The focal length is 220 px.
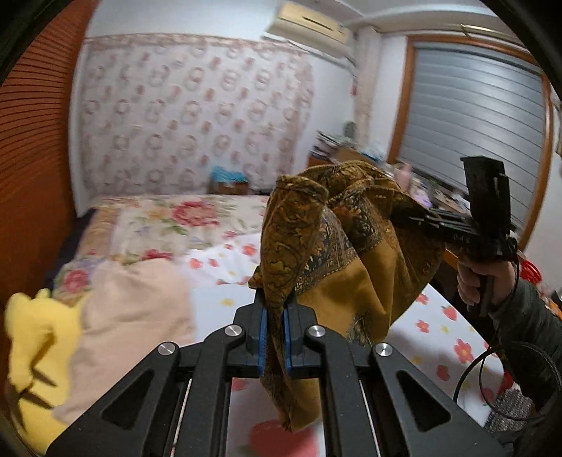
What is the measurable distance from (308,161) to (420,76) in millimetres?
1486

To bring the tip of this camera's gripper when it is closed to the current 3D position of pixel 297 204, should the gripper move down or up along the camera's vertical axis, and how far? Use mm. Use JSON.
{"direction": "up", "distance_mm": 48}

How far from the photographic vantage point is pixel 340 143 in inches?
71.59

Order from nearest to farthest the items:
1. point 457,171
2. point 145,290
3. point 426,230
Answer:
point 426,230, point 145,290, point 457,171

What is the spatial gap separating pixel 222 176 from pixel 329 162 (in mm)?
994

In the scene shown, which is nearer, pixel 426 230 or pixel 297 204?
pixel 297 204

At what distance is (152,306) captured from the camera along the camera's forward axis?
0.754ft

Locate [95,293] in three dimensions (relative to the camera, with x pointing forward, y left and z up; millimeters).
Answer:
(216, 247, -78)

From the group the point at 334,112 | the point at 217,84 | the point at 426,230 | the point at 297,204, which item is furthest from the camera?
the point at 334,112

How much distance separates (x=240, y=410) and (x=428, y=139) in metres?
2.027

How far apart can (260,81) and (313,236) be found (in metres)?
2.010

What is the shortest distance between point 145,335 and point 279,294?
201mm

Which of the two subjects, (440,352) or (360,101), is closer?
(440,352)

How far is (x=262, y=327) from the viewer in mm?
84

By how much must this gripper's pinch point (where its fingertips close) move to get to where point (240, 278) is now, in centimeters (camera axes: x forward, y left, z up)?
(55.9, 11.1, -10.2)

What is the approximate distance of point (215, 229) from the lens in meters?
0.993

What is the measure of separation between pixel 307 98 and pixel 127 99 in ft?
5.382

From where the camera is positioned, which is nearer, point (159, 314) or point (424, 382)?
point (424, 382)

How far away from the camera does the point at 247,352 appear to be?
71 mm

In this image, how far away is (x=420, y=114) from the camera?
4.417ft

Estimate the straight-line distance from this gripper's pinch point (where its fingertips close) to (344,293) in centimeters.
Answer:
4.7

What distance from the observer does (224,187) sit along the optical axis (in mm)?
1728

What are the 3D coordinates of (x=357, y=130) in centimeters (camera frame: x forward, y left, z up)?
(186.9, -81.0, 104.1)

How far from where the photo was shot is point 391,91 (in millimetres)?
1491

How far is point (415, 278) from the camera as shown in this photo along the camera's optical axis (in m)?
0.221

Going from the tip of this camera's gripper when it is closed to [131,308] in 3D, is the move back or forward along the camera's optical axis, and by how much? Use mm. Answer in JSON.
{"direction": "forward", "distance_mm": 86}

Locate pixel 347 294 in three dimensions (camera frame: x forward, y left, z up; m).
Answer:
(0.137, -0.049, -0.039)
